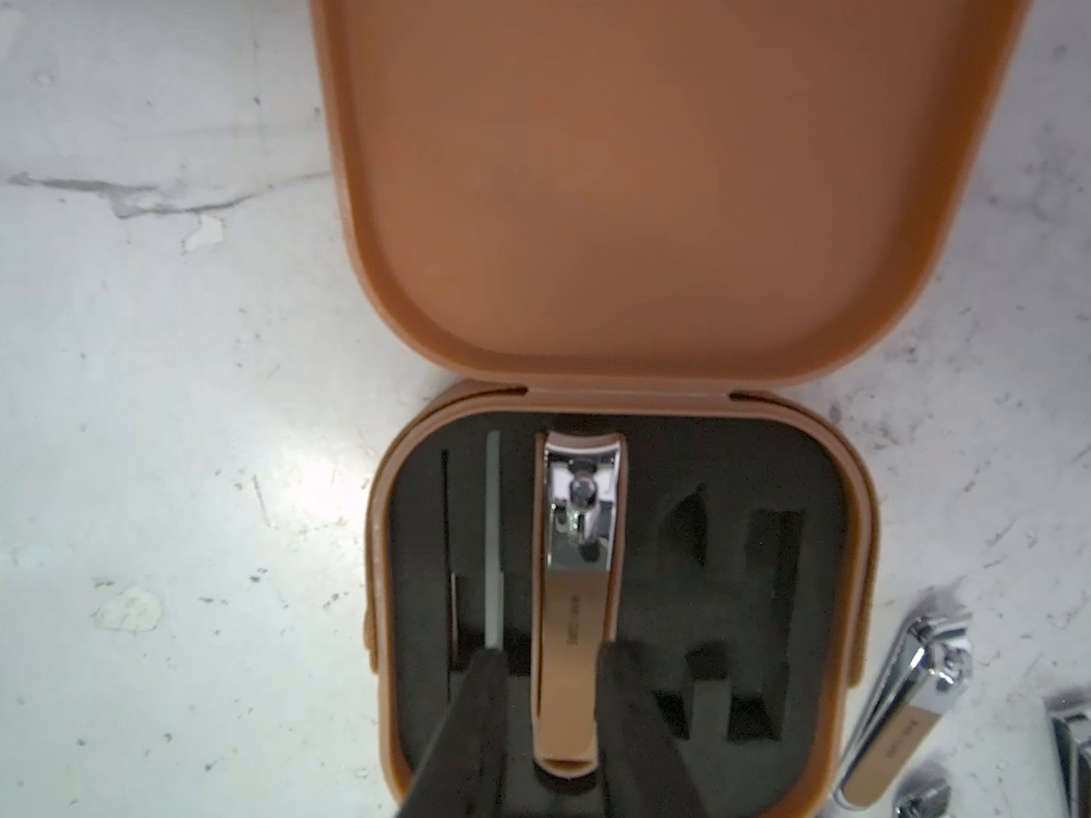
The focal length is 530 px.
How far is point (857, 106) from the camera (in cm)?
9.2
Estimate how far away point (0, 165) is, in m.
0.119
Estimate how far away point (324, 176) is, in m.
0.120
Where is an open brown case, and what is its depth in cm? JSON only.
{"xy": [658, 159], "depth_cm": 9.6}
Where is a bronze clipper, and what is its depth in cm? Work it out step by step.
Position in the image: (580, 567)
Edge pixels: (533, 604), (614, 607)
Apparent size = √((614 - 533)² + (607 - 604)²) = 81 px
True size ≈ 1.7 cm
Distance from the camera = focal length × true size / apparent size = 530 × 1.7 / 81 = 11.1 cm
